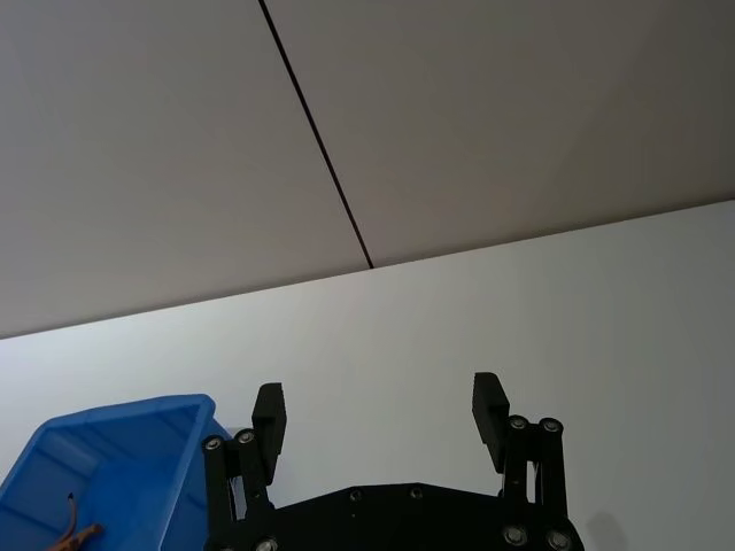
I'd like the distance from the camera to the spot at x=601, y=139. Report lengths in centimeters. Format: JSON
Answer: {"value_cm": 40}
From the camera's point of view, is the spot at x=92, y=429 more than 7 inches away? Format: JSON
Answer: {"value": true}
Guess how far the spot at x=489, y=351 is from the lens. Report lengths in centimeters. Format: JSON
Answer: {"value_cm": 39}
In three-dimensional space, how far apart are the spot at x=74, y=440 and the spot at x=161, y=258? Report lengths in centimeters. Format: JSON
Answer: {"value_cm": 23}
